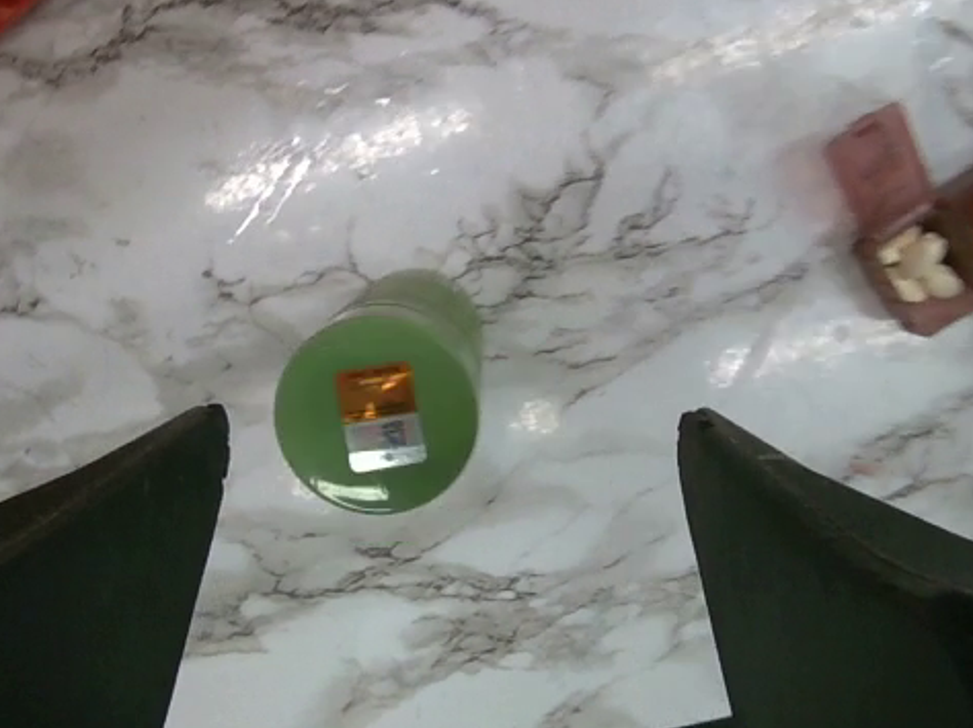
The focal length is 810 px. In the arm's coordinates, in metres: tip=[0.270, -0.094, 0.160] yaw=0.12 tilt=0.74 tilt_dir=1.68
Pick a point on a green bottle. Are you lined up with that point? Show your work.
Green bottle: at (378, 398)
Going straight down, the gripper lands at: (458, 375)
Gap right in the picture ≈ -0.019 m
Gap up in the picture ≈ -0.006 m
Picture right, in the arm's axes = (cos(yaw), sin(yaw)) = (cos(0.12), sin(0.12)) = (0.993, 0.120)
Picture up, in the arm's axes = (-sin(yaw), cos(yaw)) = (-0.120, 0.993)
Move = gap right · picture right + gap up · picture up = -0.019 · (0.993, 0.120) + (-0.006) · (-0.120, 0.993) = (-0.018, -0.008) m
Goal = tip + move = (0.270, -0.094) + (-0.018, -0.008) = (0.252, -0.102) m
Length of the move = √((-0.018)² + (-0.008)²) = 0.01970 m
Lined up (within 0.02 m)? 0.01970 < 0.02, so yes
